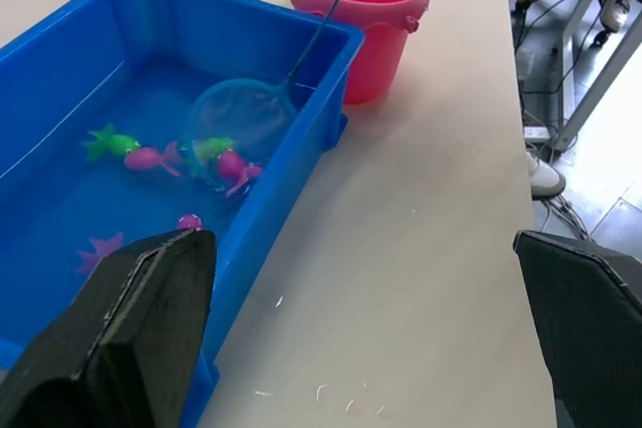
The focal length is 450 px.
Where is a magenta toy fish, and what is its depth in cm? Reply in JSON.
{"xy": [232, 168], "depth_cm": 30.9}
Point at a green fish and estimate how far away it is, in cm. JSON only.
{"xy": [120, 145], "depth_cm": 30.2}
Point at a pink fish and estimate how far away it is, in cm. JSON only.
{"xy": [146, 159], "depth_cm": 29.8}
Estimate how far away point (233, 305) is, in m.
0.256
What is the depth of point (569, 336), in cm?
7.9
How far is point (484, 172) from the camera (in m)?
0.374
